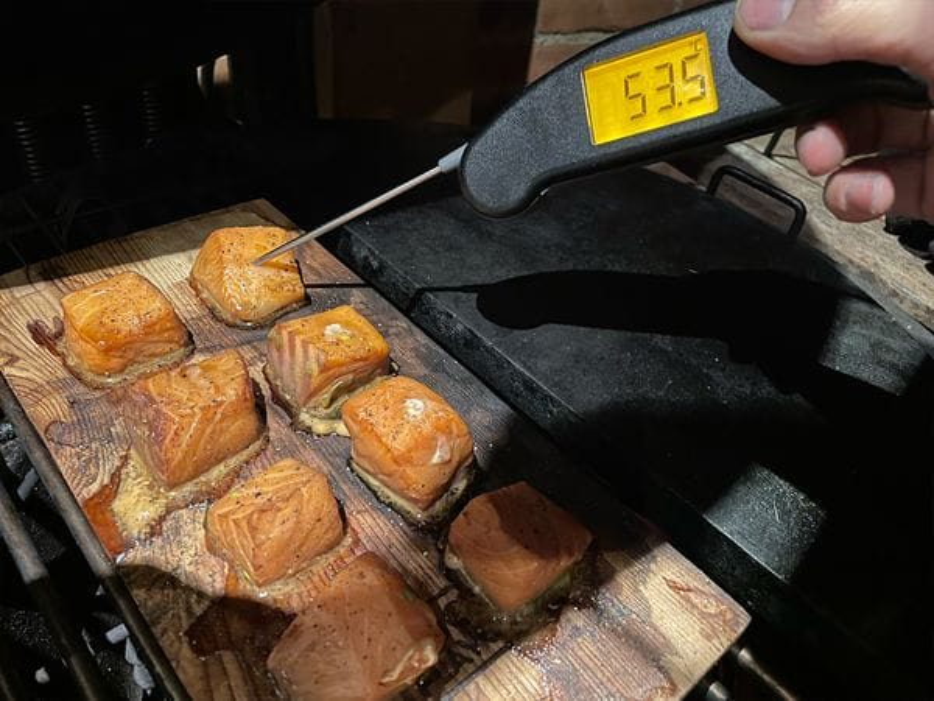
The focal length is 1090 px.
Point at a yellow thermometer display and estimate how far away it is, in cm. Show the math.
Location: (649, 89)
Endpoints: (587, 114), (710, 66)
Size in the image = √((710 − 587)² + (114 − 66)²) = 132 px
Actual size ≈ 3.6 cm
Depth = focal length × actual size / size in the image = 1090 × 3.6 / 132 = 29.7 cm
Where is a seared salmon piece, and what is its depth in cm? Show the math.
Location: (410, 447)
Endpoints: (371, 388), (449, 507)
Size in the image = √((449 − 371)² + (507 − 388)²) = 142 px
Actual size ≈ 4.2 cm
Depth = focal length × actual size / size in the image = 1090 × 4.2 / 142 = 32.2 cm
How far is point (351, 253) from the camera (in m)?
0.398
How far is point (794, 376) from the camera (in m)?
0.354
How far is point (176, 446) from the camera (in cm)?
31.4
